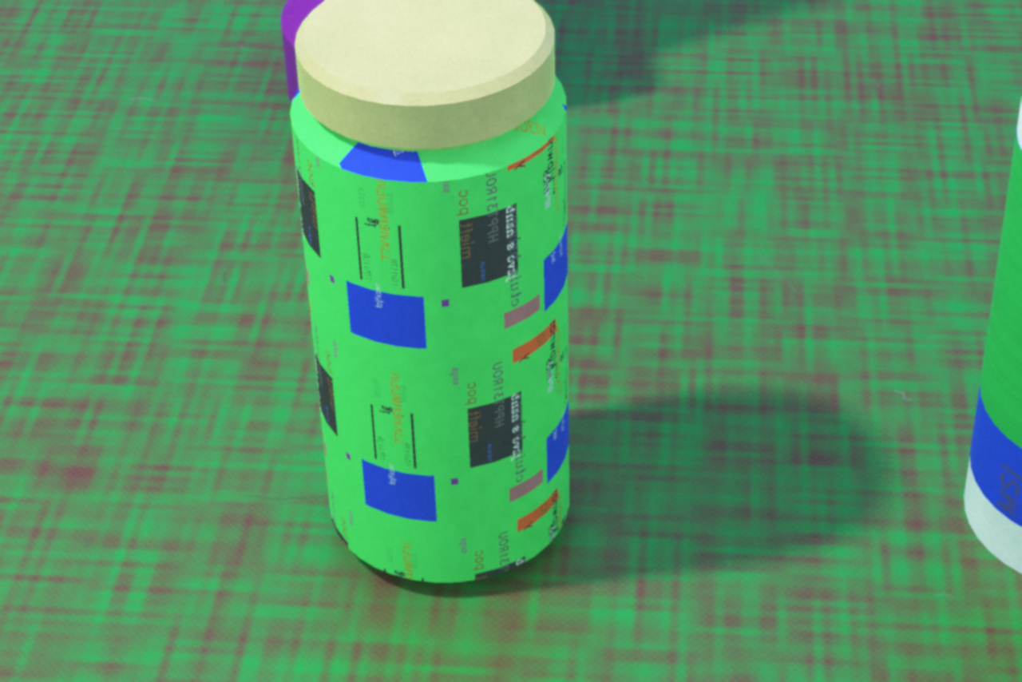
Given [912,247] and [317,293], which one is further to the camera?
[912,247]

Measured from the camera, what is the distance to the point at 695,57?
762 mm

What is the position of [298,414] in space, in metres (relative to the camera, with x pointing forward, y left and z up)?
(0.612, 0.060, -0.021)

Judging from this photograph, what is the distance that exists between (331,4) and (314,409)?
0.503ft

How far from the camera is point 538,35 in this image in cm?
48.3

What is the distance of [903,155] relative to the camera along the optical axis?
0.71 metres

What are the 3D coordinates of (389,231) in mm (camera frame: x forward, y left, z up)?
(483, 27, 25)

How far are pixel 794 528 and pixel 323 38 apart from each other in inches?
7.36

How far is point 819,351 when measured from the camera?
2.065ft

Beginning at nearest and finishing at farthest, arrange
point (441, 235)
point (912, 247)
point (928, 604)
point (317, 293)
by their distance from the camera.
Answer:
point (441, 235), point (317, 293), point (928, 604), point (912, 247)

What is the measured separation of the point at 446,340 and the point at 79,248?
217 millimetres

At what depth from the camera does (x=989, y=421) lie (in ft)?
1.79

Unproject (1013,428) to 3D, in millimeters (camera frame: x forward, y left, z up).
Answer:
(534, -125, -22)

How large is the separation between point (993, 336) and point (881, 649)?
83 mm

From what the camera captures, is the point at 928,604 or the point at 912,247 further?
the point at 912,247

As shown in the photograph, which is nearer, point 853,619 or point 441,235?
point 441,235

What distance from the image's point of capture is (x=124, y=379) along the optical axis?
0.63 meters

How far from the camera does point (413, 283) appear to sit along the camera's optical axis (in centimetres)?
49.1

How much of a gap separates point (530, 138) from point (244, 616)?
5.98 inches

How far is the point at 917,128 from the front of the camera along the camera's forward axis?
722 mm

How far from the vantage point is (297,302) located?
654 millimetres

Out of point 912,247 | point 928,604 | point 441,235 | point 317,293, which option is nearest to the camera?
point 441,235

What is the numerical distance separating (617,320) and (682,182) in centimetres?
7.7
